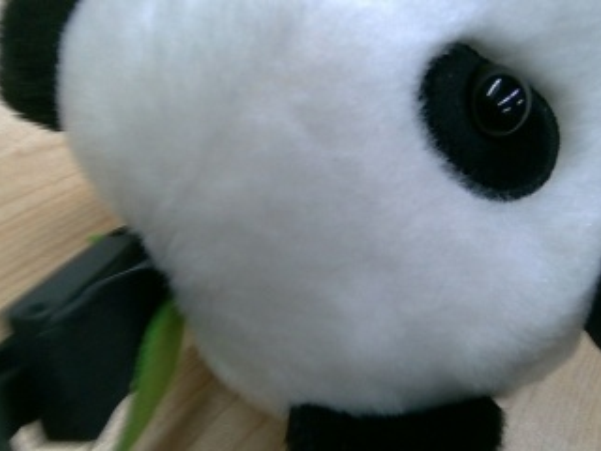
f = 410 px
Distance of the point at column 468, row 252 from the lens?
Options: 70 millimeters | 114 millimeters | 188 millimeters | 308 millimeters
70 millimeters

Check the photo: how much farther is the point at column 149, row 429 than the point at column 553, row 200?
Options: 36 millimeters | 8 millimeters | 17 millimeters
36 millimeters

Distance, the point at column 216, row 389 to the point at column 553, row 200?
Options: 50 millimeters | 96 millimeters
96 millimeters

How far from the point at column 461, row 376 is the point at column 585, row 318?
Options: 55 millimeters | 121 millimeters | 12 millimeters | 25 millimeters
25 millimeters

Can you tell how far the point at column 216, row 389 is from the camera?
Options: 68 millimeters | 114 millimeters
114 millimeters

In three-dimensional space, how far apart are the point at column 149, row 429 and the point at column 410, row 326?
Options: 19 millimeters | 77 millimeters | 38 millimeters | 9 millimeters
77 millimeters

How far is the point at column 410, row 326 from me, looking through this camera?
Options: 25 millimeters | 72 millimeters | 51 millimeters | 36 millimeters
72 millimeters

